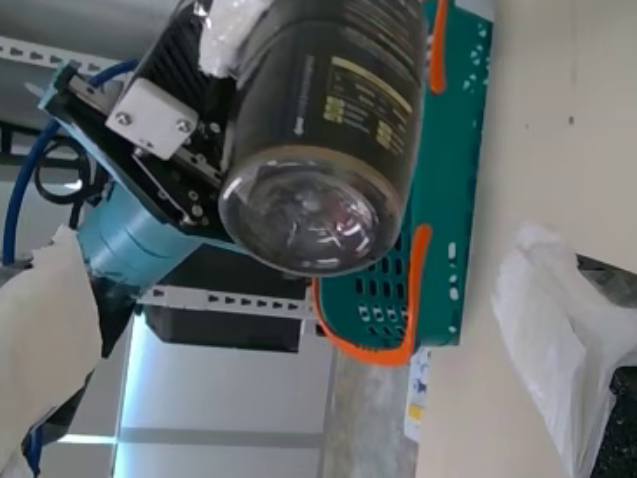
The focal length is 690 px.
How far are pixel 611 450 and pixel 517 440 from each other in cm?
50.7

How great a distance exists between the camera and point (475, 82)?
0.68m

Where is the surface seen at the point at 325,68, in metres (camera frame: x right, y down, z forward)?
(0.003, -0.058, 0.239)

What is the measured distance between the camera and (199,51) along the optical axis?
11.87 inches

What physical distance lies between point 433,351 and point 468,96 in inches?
10.16

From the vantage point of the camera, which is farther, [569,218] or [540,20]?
[540,20]

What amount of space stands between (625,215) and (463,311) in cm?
21.8

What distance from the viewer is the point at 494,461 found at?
0.58 meters

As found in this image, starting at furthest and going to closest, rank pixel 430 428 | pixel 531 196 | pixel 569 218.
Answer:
pixel 430 428
pixel 531 196
pixel 569 218

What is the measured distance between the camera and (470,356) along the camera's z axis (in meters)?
0.64

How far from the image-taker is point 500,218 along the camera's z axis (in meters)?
0.62

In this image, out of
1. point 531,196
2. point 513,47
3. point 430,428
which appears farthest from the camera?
point 430,428

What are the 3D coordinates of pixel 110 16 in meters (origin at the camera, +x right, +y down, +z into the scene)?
(-0.378, -0.404, 1.279)

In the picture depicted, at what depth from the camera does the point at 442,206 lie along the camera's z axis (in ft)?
2.13

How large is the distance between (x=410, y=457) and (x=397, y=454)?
0.10 m

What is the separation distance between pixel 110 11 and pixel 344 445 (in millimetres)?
1983

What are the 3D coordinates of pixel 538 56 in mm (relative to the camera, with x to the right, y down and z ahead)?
(190, -157, 596)

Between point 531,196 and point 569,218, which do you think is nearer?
point 569,218

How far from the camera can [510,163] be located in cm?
61.9

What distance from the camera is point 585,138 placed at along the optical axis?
0.53 m

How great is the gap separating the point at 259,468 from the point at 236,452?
123 mm

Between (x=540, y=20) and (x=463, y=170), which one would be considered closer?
(x=540, y=20)

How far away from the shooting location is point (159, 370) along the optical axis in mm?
2680
